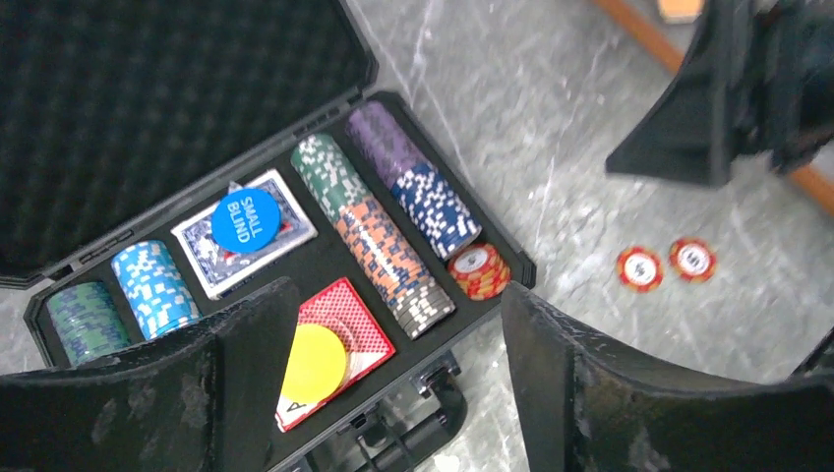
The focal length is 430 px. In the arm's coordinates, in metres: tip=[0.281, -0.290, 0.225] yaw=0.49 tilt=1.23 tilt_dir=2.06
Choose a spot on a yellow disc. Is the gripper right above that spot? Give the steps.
Yellow disc: at (317, 366)
Spot straight below the gripper: (405, 339)
Error right in the picture ≈ -0.056 m
Error up in the picture ≈ -0.020 m
Picture right, in the arm's axes = (cos(yaw), sin(yaw)) = (cos(0.49), sin(0.49)) = (0.882, 0.471)
Picture up, in the arm's axes = (-sin(yaw), cos(yaw)) = (-0.471, 0.882)
Move = error right * picture right + error up * picture up = -0.056 * (0.882, 0.471) + (-0.020) * (-0.471, 0.882) = (-0.040, -0.044) m
New position = tip + move = (0.281, -0.290) + (-0.040, -0.044) = (0.241, -0.334) m
Length of the move = sqrt((-0.040)^2 + (-0.044)^2) = 0.059 m
Lined up (within 0.02 m)? 0.059 >= 0.02, so no
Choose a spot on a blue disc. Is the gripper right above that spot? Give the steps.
Blue disc: at (247, 213)
Spot straight below the gripper: (405, 339)
Error right in the picture ≈ -0.116 m
Error up in the picture ≈ 0.084 m
Picture right, in the arm's axes = (cos(yaw), sin(yaw)) = (cos(0.49), sin(0.49)) = (0.882, 0.471)
Picture up, in the arm's axes = (-sin(yaw), cos(yaw)) = (-0.471, 0.882)
Move = error right * picture right + error up * picture up = -0.116 * (0.882, 0.471) + 0.084 * (-0.471, 0.882) = (-0.142, 0.019) m
New position = tip + move = (0.281, -0.290) + (-0.142, 0.019) = (0.139, -0.271) m
Length of the move = sqrt((-0.142)^2 + 0.019^2) = 0.143 m
Lined up (within 0.02 m)? 0.143 >= 0.02, so no
